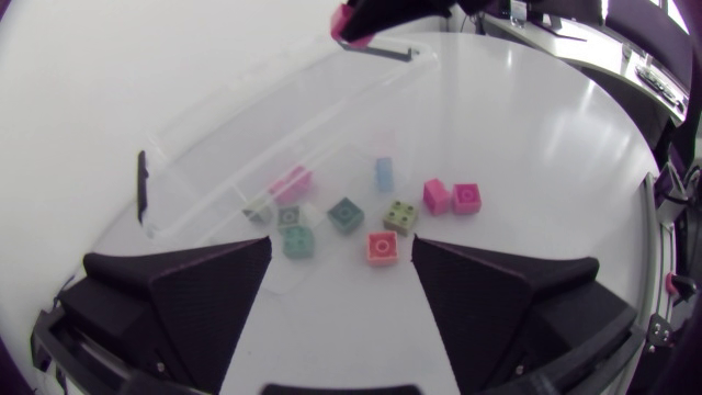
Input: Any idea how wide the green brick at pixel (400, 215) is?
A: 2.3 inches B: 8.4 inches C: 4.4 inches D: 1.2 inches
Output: D
